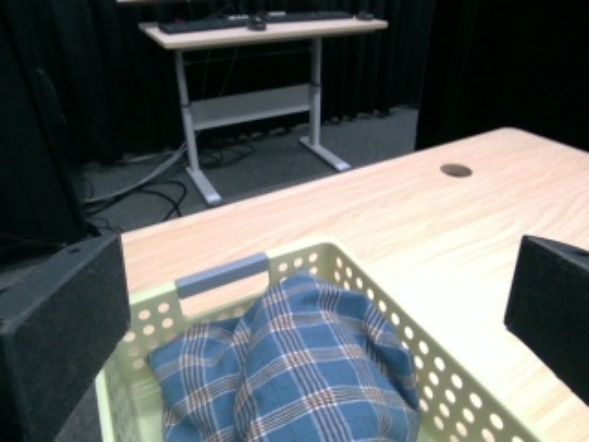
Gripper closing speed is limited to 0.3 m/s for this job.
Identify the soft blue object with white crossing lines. It is a crumpled plaid cloth.
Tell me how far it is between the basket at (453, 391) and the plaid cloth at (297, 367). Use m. 0.11 m
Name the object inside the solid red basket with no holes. The basket is pale green with holes; it holds a plaid cloth.
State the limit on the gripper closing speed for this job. The gripper closing speed is limited to 0.3 m/s.
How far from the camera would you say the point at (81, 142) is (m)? 2.16 m
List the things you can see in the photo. There is a cloth in a basket, a wooden-topped table, a desk with keyboards on it, cables on the floor, dark curtains and two dark gripper fingers.
